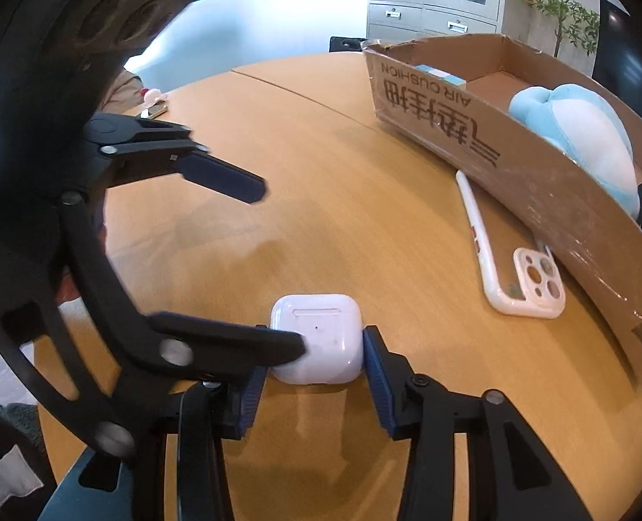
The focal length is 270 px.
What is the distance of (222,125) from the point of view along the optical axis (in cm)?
29.6

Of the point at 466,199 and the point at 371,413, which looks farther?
the point at 466,199

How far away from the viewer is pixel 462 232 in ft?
0.580

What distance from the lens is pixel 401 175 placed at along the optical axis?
0.218 m

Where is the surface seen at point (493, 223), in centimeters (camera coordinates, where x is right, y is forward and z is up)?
(13.8, 17.6, 2.9)

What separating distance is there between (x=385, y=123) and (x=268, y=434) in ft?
1.052

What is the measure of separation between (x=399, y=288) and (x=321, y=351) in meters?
0.068

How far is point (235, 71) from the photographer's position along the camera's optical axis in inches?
20.11

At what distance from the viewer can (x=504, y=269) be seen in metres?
0.148

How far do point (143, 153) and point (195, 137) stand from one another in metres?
0.228

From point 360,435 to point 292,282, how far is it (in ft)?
0.307

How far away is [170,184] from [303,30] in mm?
1441

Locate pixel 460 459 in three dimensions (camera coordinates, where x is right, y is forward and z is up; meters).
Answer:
(0.071, 0.090, -0.100)

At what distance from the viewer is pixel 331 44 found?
105.3 centimetres

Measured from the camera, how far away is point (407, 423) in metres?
0.064

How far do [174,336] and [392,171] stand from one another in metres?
0.215

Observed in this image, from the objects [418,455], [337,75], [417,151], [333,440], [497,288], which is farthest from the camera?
[337,75]

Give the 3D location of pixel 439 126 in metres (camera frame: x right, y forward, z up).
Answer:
(0.101, 0.188, 0.114)

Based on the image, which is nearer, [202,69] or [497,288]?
[497,288]

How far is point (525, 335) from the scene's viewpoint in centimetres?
12.6

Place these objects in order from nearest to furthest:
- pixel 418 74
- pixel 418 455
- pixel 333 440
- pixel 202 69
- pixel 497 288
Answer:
pixel 418 455 < pixel 333 440 < pixel 497 288 < pixel 418 74 < pixel 202 69

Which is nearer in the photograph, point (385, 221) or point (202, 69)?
point (385, 221)

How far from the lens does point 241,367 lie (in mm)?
73
